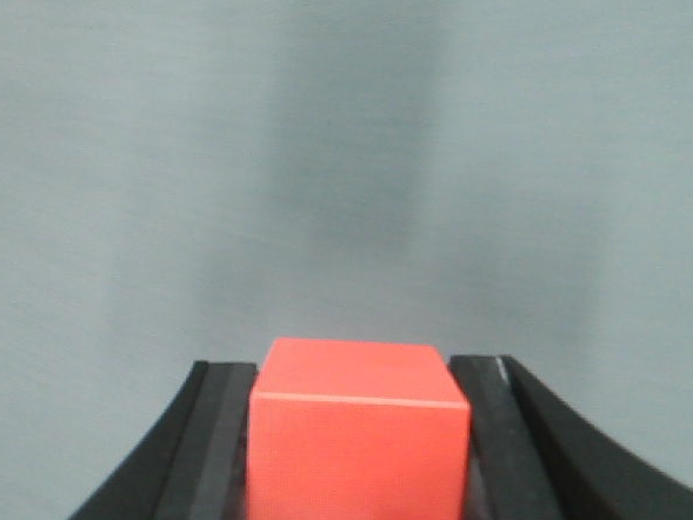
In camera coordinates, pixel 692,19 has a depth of 22.4 cm.
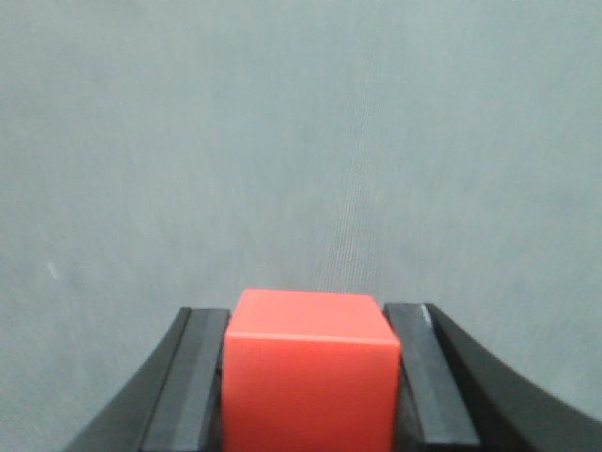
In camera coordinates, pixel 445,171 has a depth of 42.2 cm.
